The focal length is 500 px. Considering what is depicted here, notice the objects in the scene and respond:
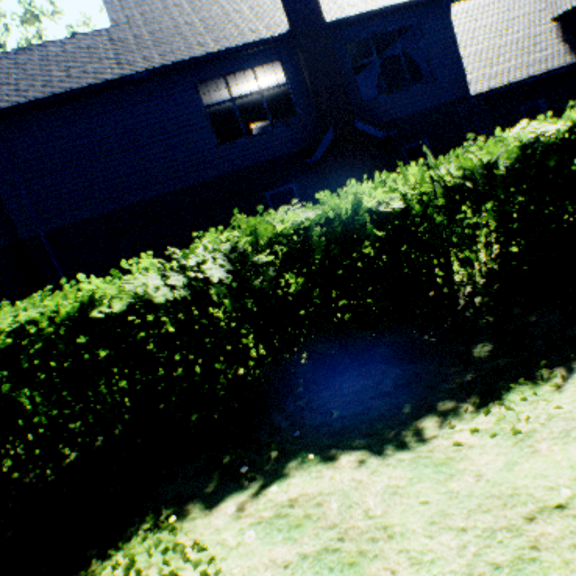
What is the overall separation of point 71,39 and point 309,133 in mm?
8364

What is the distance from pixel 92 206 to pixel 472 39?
1562cm

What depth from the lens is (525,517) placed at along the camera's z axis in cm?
366

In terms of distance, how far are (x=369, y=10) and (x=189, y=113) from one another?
6683 millimetres

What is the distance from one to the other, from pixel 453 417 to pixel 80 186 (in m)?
13.5

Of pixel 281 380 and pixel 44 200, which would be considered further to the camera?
pixel 44 200

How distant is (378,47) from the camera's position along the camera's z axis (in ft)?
66.9

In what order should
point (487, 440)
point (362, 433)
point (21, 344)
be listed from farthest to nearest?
point (21, 344) > point (362, 433) > point (487, 440)

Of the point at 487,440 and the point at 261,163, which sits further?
the point at 261,163

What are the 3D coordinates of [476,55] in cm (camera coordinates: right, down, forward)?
(735, -901, 1837)

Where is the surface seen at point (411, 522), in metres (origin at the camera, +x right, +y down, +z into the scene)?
(1.01, 1.88, 3.97)

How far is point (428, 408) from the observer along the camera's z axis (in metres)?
5.70

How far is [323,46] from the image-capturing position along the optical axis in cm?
1535

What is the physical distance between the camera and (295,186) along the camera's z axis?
16406 mm

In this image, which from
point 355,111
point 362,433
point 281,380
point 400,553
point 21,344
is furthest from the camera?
point 355,111

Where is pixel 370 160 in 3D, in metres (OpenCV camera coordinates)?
(2.79, -4.23, 16.09)

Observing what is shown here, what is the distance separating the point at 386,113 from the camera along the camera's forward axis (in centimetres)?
1657

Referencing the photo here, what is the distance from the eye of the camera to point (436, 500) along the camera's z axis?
415 cm

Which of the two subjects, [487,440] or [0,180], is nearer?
[487,440]

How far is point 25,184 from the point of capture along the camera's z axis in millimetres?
15145

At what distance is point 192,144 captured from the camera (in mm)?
15715

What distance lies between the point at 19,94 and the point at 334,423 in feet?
46.1

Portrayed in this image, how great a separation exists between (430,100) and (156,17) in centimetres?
970
